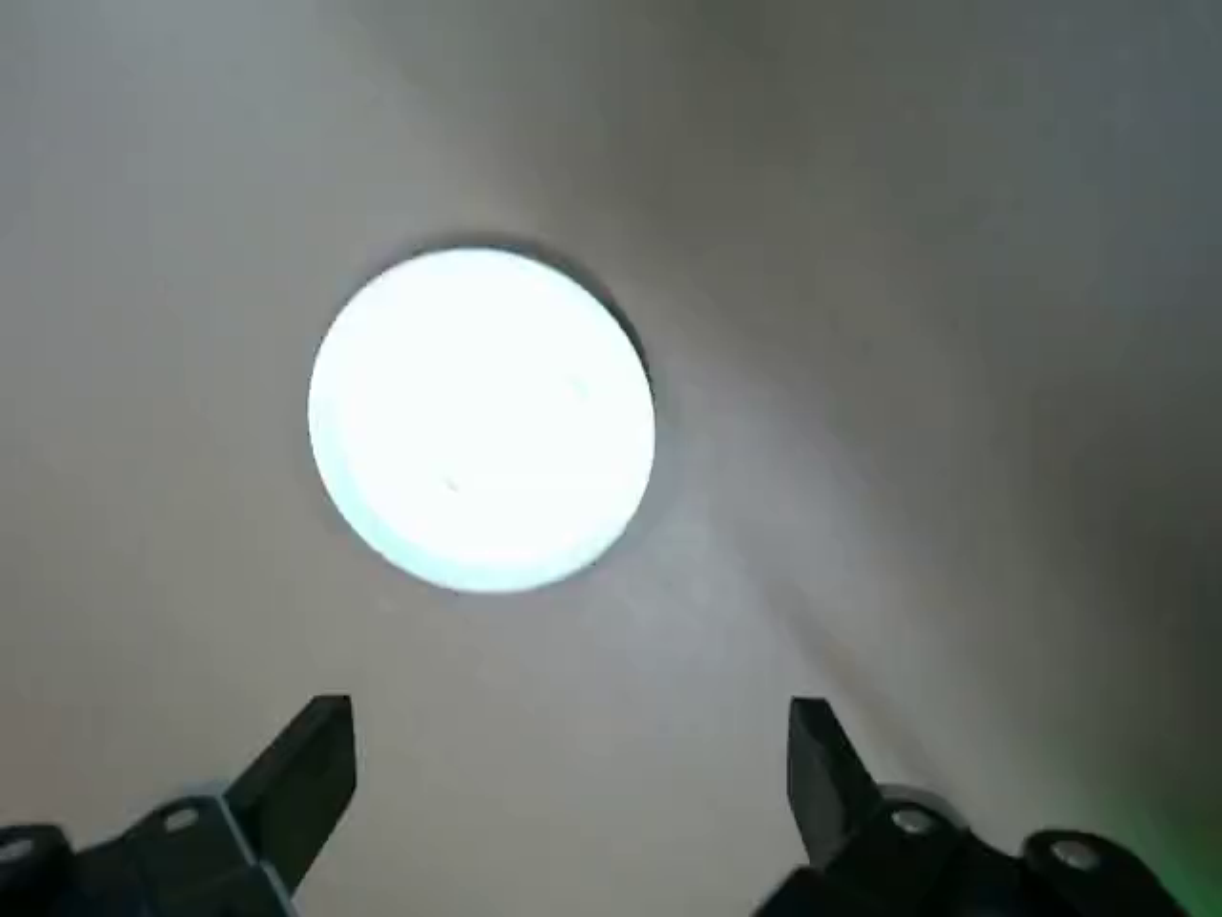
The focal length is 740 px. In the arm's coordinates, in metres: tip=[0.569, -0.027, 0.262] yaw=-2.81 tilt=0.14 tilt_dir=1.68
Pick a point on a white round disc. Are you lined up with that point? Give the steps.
White round disc: pixel (482, 400)
Where the gripper would land: (620, 442)
Offset right in the image ≈ -0.076 m
Offset up in the image ≈ 0.023 m
Image right, in the arm's axes = (cos(yaw), sin(yaw)) = (cos(-2.81), sin(-2.81)) = (-0.946, -0.326)
Image up, in the arm's axes = (-sin(yaw), cos(yaw)) = (0.326, -0.946)
Move = offset right × image right + offset up × image up = -0.076 × (-0.946, -0.326) + 0.023 × (0.326, -0.946) = (0.079, 0.003) m
New position = tip + move = (0.569, -0.027) + (0.079, 0.003) = (0.648, -0.024) m
Distance to move = √(0.079² + 0.003²) = 0.079 m
Lined up (within 0.02 m)? 0.079 ≥ 0.02, so no
